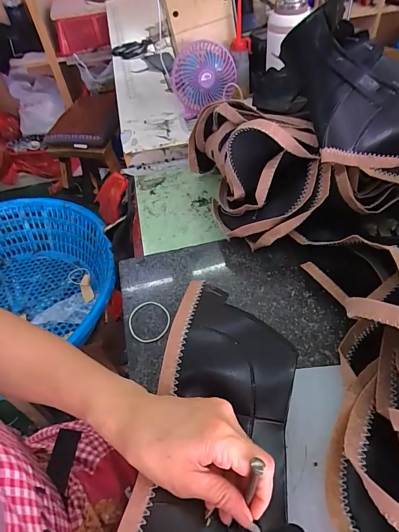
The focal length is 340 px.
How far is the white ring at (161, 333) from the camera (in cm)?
43.1
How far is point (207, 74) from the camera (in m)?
0.683
